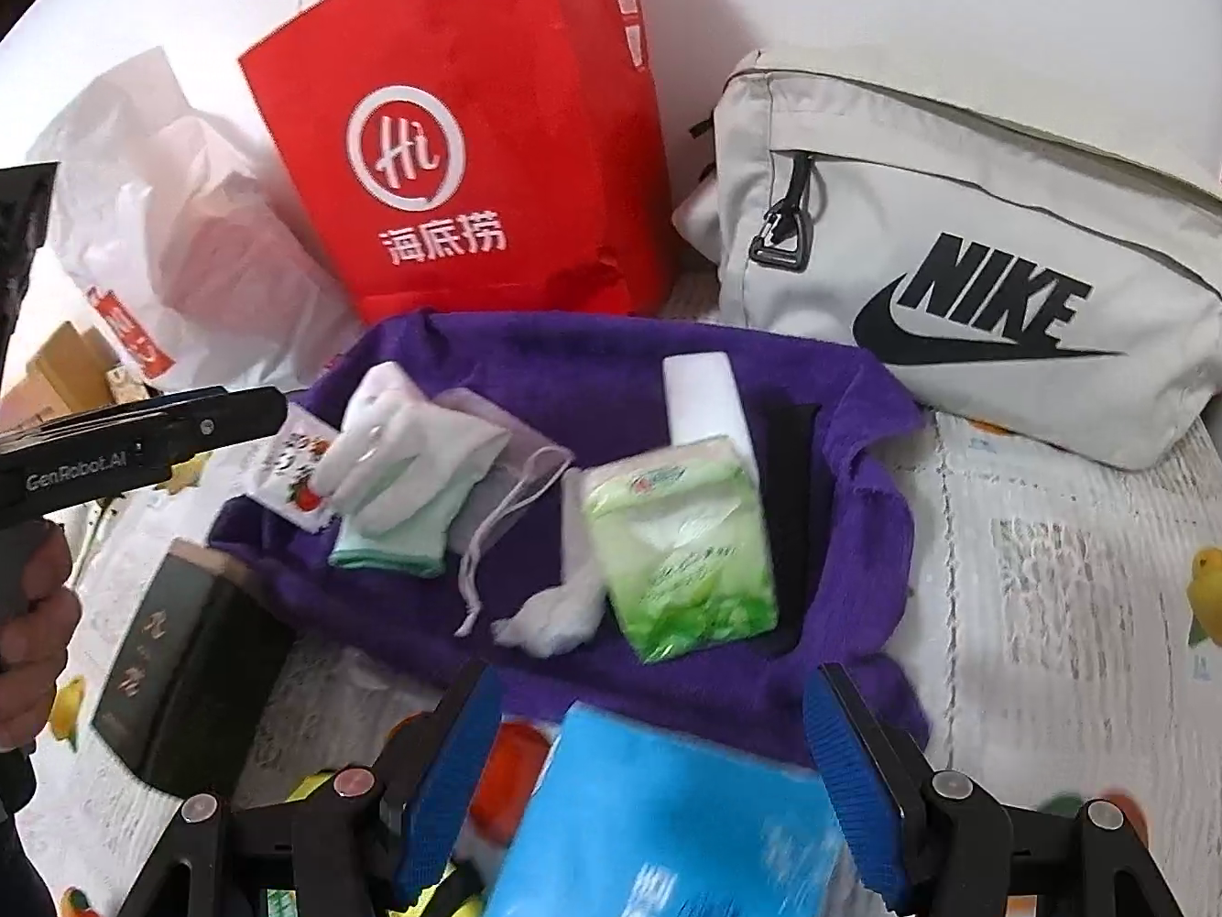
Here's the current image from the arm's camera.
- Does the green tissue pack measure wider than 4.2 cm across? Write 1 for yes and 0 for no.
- 1
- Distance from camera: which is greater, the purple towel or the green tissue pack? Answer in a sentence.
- In this photo, of the purple towel and the green tissue pack, the more distant one is the purple towel.
